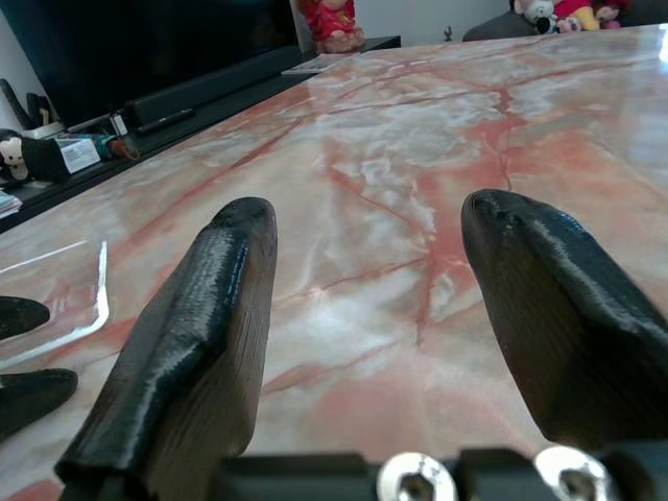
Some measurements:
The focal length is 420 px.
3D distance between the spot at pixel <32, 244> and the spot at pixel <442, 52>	60.0 cm
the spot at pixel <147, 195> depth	39.0 cm
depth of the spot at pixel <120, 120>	120.6 cm
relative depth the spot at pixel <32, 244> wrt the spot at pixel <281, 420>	19.0 cm
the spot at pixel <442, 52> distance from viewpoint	66.0 cm
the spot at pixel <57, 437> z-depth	17.3 cm
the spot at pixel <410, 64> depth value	63.1 cm
